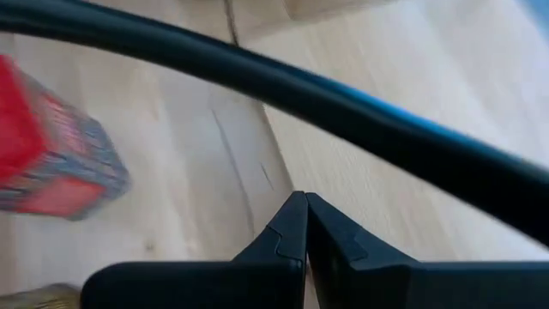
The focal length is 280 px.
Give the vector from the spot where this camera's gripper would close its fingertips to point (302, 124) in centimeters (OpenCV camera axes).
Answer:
(0.4, -3.8, 5.9)

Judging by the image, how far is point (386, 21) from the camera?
19.1cm

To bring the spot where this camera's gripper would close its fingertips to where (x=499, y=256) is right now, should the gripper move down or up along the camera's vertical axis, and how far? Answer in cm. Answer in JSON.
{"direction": "down", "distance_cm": 3.6}

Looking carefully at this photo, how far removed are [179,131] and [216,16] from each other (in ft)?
0.361

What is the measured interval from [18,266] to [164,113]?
0.444 ft

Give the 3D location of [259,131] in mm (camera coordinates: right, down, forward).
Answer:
(-14, -19, 214)

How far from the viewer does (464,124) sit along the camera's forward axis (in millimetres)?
173

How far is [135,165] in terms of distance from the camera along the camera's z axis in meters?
0.201

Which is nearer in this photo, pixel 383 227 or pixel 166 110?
pixel 383 227

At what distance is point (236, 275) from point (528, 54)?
25.2 centimetres

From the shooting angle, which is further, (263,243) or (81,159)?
(81,159)

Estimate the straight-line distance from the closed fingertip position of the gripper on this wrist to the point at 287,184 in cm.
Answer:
9.5

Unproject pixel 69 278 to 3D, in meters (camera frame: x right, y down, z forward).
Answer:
(-0.134, 0.079, 0.178)

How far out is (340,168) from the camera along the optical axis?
16.2cm

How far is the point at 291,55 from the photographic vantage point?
0.179m

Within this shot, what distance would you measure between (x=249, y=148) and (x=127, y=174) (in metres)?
0.089

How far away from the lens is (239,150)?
0.209m

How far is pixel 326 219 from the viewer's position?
0.080m

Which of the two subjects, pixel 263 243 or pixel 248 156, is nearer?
pixel 263 243

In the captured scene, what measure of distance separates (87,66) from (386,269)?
262 millimetres

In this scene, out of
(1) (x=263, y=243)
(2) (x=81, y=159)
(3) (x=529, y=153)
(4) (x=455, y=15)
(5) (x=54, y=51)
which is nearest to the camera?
(1) (x=263, y=243)

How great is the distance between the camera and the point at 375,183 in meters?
0.160

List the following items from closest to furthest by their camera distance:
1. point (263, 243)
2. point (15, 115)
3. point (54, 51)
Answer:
point (263, 243) < point (15, 115) < point (54, 51)

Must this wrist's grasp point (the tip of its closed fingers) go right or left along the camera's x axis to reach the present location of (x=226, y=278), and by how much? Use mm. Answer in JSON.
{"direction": "left", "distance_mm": 17}

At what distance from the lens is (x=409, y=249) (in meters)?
0.151

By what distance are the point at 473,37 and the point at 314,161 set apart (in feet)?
0.485

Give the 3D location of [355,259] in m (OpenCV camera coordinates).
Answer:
(0.016, 0.022, 0.058)
